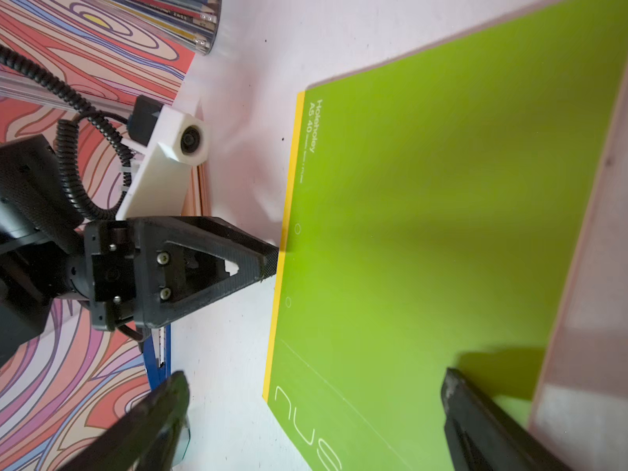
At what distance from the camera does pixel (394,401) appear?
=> Approx. 0.119 m
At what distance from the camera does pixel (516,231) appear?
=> Approx. 0.084 m
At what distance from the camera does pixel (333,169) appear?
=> Approx. 0.154 m
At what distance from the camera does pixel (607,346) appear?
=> Approx. 0.068 m
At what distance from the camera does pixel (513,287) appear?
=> Approx. 0.085 m
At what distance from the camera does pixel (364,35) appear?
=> Approx. 0.139 m
